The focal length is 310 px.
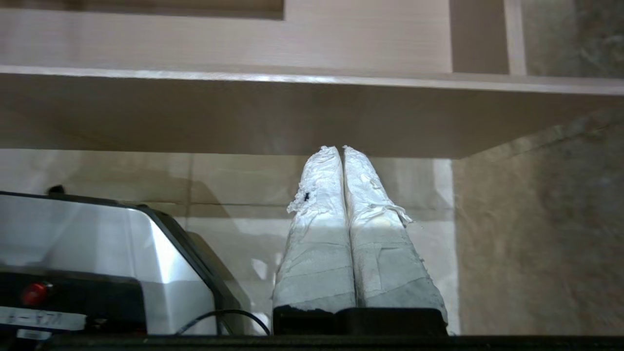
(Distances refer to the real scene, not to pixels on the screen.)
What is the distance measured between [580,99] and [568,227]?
0.203 metres

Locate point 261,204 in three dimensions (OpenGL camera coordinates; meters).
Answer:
(-0.101, -0.055, -0.599)

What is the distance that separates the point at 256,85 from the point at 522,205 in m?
0.425

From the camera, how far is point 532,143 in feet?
1.452

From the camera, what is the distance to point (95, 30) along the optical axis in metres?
0.416

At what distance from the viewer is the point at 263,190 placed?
60.2 centimetres

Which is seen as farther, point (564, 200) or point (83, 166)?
point (83, 166)

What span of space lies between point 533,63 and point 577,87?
222 millimetres

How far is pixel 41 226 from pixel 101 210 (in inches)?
2.64

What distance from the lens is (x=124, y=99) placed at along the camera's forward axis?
0.261 metres

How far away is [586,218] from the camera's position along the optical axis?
1.175ft

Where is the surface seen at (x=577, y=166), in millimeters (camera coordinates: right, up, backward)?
(306, 10, -369)

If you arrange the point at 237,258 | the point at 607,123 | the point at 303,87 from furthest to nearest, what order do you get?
the point at 237,258 > the point at 607,123 > the point at 303,87

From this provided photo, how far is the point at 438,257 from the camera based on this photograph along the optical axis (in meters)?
0.606

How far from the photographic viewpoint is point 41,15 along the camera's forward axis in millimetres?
414

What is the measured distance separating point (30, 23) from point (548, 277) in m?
0.751

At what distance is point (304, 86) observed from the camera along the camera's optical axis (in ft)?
0.756

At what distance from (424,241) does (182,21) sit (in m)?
0.546

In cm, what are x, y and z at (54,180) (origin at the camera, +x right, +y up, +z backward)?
(-49.5, -1.0, -59.6)

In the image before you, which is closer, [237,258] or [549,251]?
[549,251]

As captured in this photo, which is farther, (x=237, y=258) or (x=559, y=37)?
(x=237, y=258)

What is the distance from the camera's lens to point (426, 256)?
607 millimetres

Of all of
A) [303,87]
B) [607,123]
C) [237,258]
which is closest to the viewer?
[303,87]
